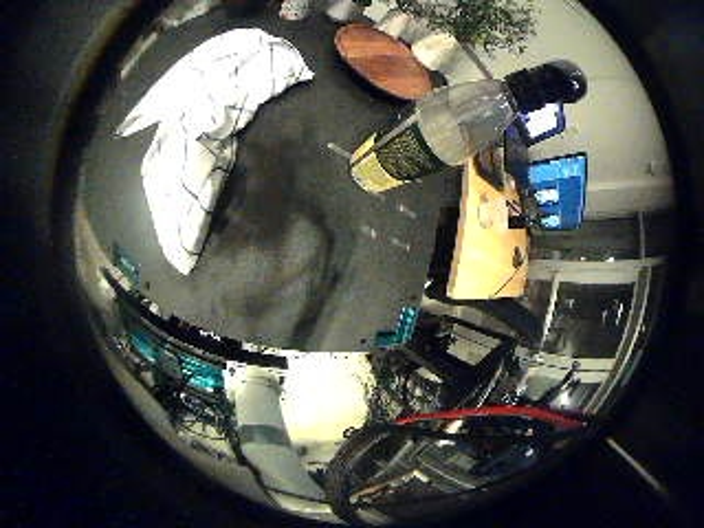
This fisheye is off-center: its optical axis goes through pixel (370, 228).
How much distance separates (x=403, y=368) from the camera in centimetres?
103.6

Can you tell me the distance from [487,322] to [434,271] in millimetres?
1347

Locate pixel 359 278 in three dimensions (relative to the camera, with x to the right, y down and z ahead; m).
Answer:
(-0.026, 0.087, 0.256)

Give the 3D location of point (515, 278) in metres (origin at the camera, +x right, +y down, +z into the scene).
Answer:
(0.919, 0.356, 0.839)

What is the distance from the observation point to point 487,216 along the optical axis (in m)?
0.468

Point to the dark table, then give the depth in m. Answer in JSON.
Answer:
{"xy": [309, 221], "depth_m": 0.220}

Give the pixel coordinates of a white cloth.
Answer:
(210, 122)

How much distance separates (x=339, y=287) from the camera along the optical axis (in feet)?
0.782

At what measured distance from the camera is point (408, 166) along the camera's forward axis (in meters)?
0.163

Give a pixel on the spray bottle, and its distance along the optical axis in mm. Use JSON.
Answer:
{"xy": [454, 128], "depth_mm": 108}

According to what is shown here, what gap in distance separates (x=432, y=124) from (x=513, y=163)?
52.3 centimetres

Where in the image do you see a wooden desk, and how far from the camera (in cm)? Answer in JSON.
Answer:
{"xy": [496, 243], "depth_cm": 59.4}

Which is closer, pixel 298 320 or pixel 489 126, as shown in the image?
pixel 489 126

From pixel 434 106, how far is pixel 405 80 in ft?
0.953

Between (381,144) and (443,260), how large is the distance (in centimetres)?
98.1

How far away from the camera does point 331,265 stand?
0.233m

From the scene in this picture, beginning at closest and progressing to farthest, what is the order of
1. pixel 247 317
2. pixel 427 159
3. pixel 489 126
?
pixel 489 126
pixel 427 159
pixel 247 317

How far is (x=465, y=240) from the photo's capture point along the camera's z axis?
44.7cm

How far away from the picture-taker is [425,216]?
33.9 centimetres

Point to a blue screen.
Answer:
(555, 188)

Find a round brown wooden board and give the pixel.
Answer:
(383, 60)

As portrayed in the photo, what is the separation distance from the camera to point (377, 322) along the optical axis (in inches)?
10.62

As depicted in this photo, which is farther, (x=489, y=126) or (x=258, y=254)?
(x=258, y=254)
